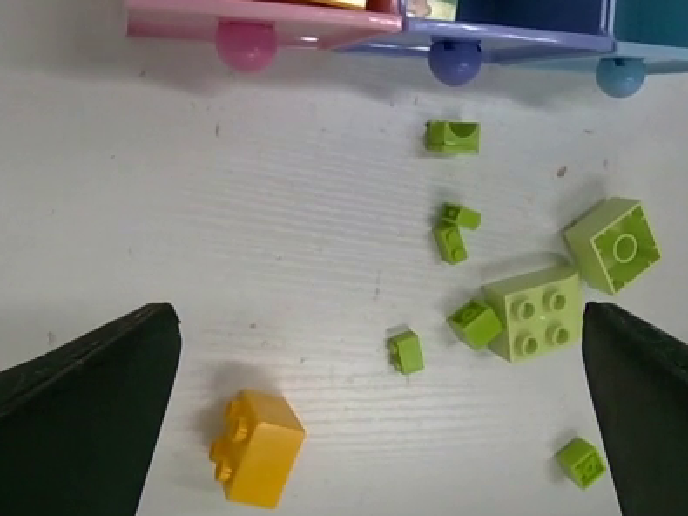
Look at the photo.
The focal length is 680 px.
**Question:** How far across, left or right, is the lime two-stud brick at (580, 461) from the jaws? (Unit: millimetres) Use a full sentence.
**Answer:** Compared with the fingertips, the lime two-stud brick at (580, 461) sits off to the side by 93 millimetres right.

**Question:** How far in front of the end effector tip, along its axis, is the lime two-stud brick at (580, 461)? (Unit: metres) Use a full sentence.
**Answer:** The axial distance from the jaws to the lime two-stud brick at (580, 461) is 0.04 metres.

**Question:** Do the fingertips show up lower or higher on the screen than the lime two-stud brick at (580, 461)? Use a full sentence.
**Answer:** The fingertips are higher in the image.

